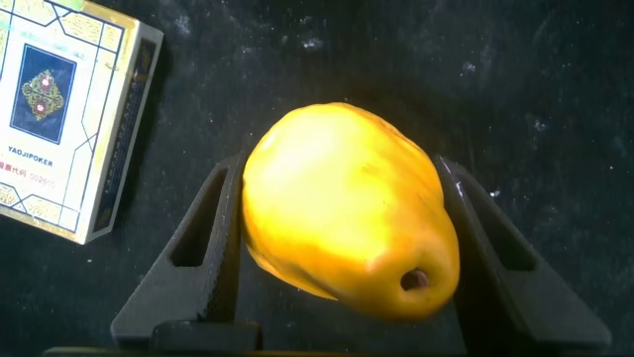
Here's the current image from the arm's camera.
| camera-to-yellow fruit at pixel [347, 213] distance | 7.4 cm |
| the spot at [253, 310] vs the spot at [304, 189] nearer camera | The spot at [304, 189] |
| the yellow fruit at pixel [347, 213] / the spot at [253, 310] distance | 10.3 cm |
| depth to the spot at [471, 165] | 13.7 cm |
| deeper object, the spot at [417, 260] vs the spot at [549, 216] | The spot at [549, 216] |
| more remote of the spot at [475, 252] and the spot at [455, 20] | The spot at [455, 20] |
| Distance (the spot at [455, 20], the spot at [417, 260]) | 10.8 cm |
